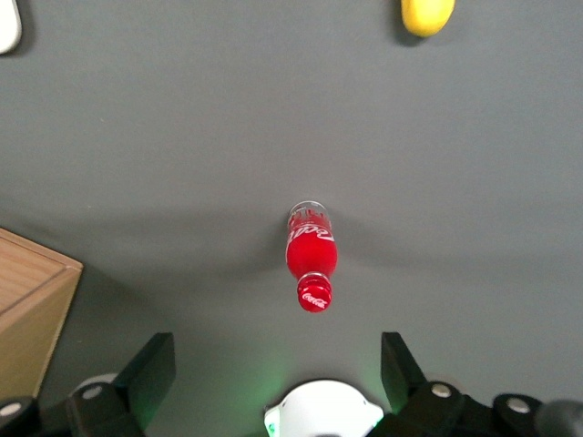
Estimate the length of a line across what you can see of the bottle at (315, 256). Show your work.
Physical span: about 4.8 cm
Edge pixels: (286, 256), (336, 256)
Apparent span = 336 - 286 = 50 px
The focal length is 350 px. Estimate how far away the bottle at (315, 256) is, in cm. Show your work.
Depth = focal length * physical span / apparent span = 350 * 4.8 / 50 = 33.6 cm
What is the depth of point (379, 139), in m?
0.419
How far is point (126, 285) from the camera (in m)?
0.481
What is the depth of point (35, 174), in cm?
42.4
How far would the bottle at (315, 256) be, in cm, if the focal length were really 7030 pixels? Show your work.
Depth = focal length * physical span / apparent span = 7030 * 4.8 / 50 = 674.9 cm
